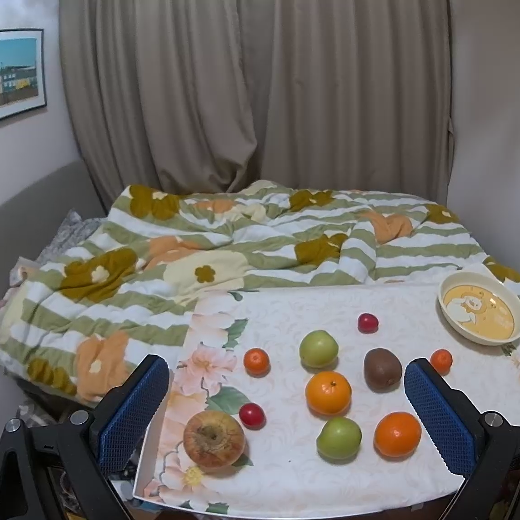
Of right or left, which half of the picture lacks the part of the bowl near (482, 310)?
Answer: Left
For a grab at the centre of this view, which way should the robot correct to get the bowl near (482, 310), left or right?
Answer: Right
